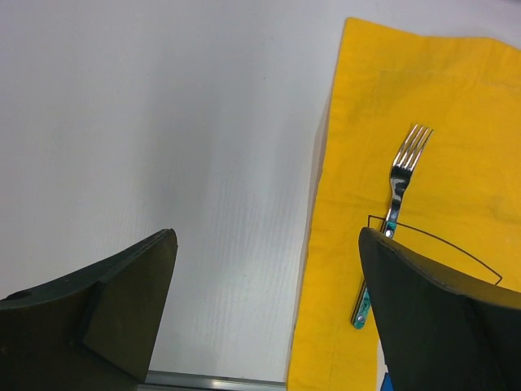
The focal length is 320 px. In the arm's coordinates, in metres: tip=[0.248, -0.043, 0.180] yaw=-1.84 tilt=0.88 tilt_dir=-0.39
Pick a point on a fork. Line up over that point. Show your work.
Fork: pixel (409, 152)
Going straight down, the gripper lands at: (245, 215)
Offset right in the image ≈ 0.168 m
Offset up in the image ≈ 0.062 m
Image right, in the arm's axes = (cos(yaw), sin(yaw)) = (cos(-1.84), sin(-1.84)) = (-0.266, -0.964)
Image up, in the arm's axes = (-sin(yaw), cos(yaw)) = (0.964, -0.266)
Move = offset right · image right + offset up · image up = 0.168 · (-0.266, -0.964) + 0.062 · (0.964, -0.266) = (0.015, -0.178) m
Goal = tip + move = (0.248, -0.043) + (0.015, -0.178) = (0.263, -0.221) m
Distance to move = √(0.015² + (-0.178)²) = 0.179 m
Already lined up (within 0.02 m)? 0.179 ≥ 0.02, so no
